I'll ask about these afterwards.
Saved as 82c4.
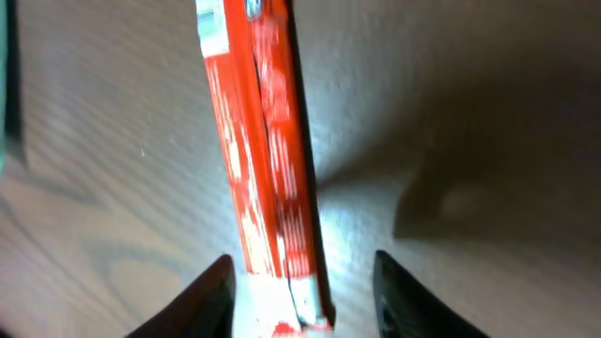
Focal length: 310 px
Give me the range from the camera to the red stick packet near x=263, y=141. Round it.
Looking through the camera, the red stick packet near x=263, y=141 is about 10 centimeters away.

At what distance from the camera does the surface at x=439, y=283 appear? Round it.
The depth of the surface at x=439, y=283 is 11 centimeters.

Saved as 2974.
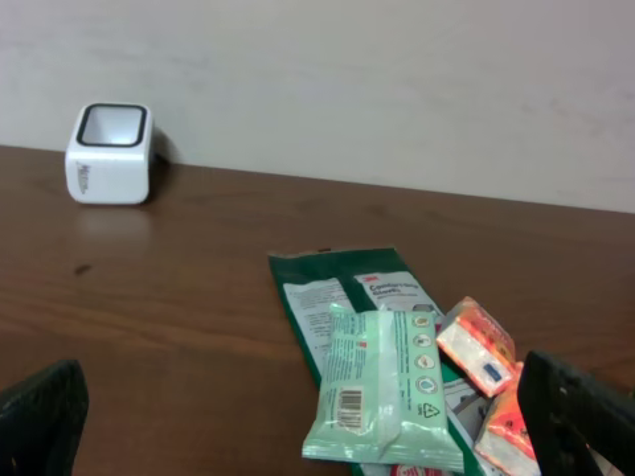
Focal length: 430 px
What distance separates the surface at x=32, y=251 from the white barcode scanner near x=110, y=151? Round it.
The distance from the surface at x=32, y=251 to the white barcode scanner near x=110, y=151 is 14 centimeters.

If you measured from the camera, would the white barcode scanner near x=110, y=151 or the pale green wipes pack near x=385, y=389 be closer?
The nearer to the camera, of the white barcode scanner near x=110, y=151 and the pale green wipes pack near x=385, y=389, is the pale green wipes pack.

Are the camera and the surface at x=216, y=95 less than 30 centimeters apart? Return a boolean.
false

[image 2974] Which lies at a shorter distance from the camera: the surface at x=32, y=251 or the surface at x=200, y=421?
Of the surface at x=32, y=251 and the surface at x=200, y=421, nearest the camera position is the surface at x=200, y=421.

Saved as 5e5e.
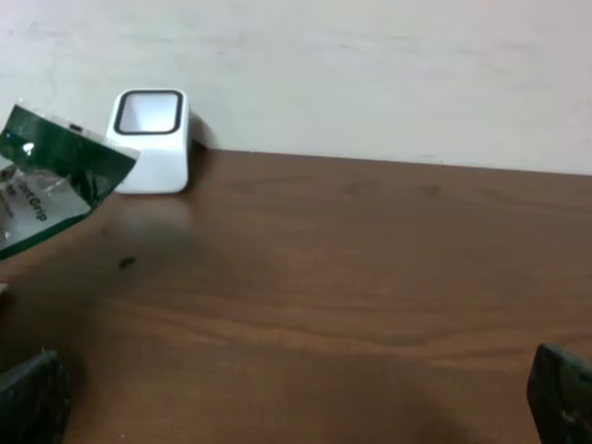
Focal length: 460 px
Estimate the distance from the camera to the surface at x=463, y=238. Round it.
From where the picture was taken, the surface at x=463, y=238 is about 45 centimeters away.

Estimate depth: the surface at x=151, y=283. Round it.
From the lens, the surface at x=151, y=283 is about 38 centimeters away.

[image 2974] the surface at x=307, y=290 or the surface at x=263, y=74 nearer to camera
In the comparison between the surface at x=307, y=290 and the surface at x=263, y=74, the closer to the camera is the surface at x=307, y=290.

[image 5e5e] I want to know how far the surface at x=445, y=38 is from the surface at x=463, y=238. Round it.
A string stretched from the surface at x=445, y=38 to the surface at x=463, y=238 would measure 24 centimeters.

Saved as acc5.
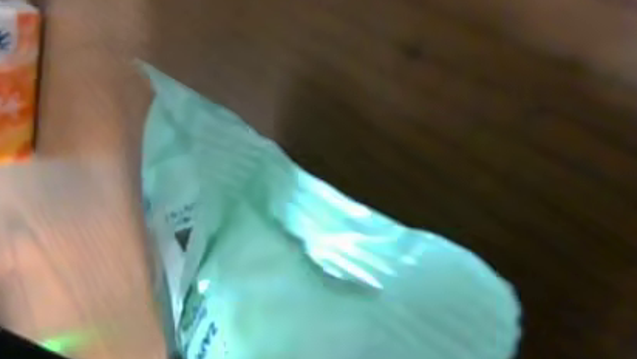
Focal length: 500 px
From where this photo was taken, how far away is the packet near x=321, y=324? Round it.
Relative to the camera, the packet near x=321, y=324 sits at a depth of 8 centimeters.

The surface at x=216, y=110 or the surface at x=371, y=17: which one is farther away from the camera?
Out of the surface at x=216, y=110 and the surface at x=371, y=17, the one further from the camera is the surface at x=216, y=110.

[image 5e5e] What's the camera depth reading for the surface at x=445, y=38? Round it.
By my estimate, the surface at x=445, y=38 is 52 centimeters from the camera.

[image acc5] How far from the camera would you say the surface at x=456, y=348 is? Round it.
By my estimate, the surface at x=456, y=348 is 7 centimeters from the camera.

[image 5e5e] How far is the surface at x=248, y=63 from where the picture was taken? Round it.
The z-distance from the camera to the surface at x=248, y=63 is 56 centimeters.

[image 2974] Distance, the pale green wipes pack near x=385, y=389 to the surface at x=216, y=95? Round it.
The distance of the pale green wipes pack near x=385, y=389 from the surface at x=216, y=95 is about 45 centimeters.

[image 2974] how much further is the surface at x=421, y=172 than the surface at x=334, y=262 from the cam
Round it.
From the viewpoint, the surface at x=421, y=172 is farther than the surface at x=334, y=262 by approximately 20 centimeters.

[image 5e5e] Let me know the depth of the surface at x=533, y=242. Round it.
The surface at x=533, y=242 sits 45 centimeters from the camera.

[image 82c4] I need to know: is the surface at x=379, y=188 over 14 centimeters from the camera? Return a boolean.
false

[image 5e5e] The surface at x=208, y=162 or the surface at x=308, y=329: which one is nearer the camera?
Checking the surface at x=208, y=162 against the surface at x=308, y=329, the one with less depth is the surface at x=308, y=329.

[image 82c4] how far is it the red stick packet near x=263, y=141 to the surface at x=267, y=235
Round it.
The straight-line distance between the red stick packet near x=263, y=141 and the surface at x=267, y=235 is 3 centimeters.

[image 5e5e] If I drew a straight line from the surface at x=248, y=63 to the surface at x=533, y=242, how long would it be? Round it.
In the real scene, the surface at x=248, y=63 and the surface at x=533, y=242 are separated by 38 centimeters, point to point.

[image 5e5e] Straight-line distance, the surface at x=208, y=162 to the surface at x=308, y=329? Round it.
The surface at x=308, y=329 lies at a distance from the surface at x=208, y=162 of about 32 centimeters.

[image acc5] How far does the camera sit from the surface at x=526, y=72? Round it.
The surface at x=526, y=72 has a depth from the camera of 7 centimeters.

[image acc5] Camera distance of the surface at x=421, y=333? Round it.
Seen from the camera, the surface at x=421, y=333 lies at a depth of 8 centimeters.

